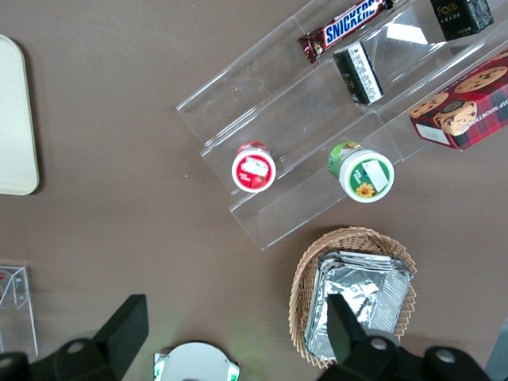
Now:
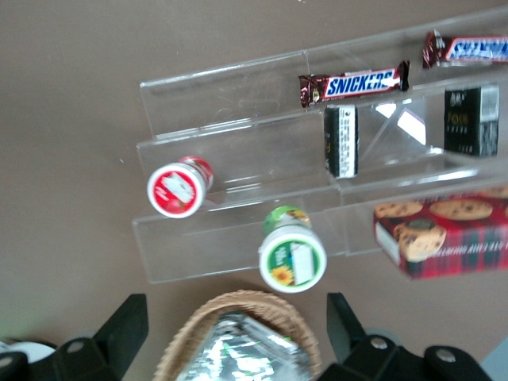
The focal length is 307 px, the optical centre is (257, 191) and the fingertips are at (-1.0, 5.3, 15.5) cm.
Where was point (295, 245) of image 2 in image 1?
[365, 163]
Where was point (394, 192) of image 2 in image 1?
[419, 94]
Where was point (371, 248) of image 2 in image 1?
[418, 147]
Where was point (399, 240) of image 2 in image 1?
[441, 125]
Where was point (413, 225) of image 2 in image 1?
[447, 109]
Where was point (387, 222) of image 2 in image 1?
[425, 117]
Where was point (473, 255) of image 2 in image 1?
[504, 107]
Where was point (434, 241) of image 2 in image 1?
[469, 112]
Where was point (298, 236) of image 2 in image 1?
[364, 157]
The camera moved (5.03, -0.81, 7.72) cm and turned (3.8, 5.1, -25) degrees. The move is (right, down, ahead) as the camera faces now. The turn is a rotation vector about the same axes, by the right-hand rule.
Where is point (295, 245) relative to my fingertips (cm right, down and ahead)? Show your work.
Match in image 1: (365, 163)
Lens distortion: small
With the camera's turn undone = (365, 163) rotated by (-3.8, -5.1, 25) degrees = (333, 224)
Disparity in x = 333 − 295 = 38 px
Pixels from centre = 333 − 257 = 76 px
Depth = (focal length × move right − pixels from centre × move ahead) ÷ disparity = (307 × 5.03 − 76 × 7.72) ÷ 38 = (1544.21 − 586.72) ÷ 38 = 957.49 ÷ 38 = 25.2 cm
Right of the camera = (x − centre x) × depth ÷ focal length = (295 − 257) × 25.2 ÷ 307 = 3.1 cm
Down from the camera = (y − centre y) × depth ÷ focal length = (245 − 191) × 25.2 ÷ 307 = 4.4 cm
Offset = (right, down, depth) − fingertips = (3.1, 4.4, 25.2) − (-1.0, 5.3, 15.5) = (4.1, -0.9, 9.7) cm
Between the fingers? no
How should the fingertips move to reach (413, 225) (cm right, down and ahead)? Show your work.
Match in image 1: (447, 109)
Lens distortion: small
With the camera's turn undone = (447, 109) rotated by (-3.8, -5.1, 25) degrees = (422, 210)
Disparity in y = 210 − 225 = -15 px
Pixels from centre = 210 − 191 = 19 px
Depth = (focal length × move down − pixels from centre × move ahead) ÷ disparity = (307 × (-0.81) − 19 × 7.72) ÷ (-15) = (-248.67 − 146.68) ÷ (-15) = -395.35 ÷ (-15) = 26.4 cm
Right of the camera ≈ 13.6 cm
Down from the camera ≈ 3.0 cm
Offset = (right, down, depth) − fingertips = (13.6, 3.0, 26.4) − (-1.0, 5.3, 15.5) = (14.6, -2.3, 10.9) cm
Between the fingers? no
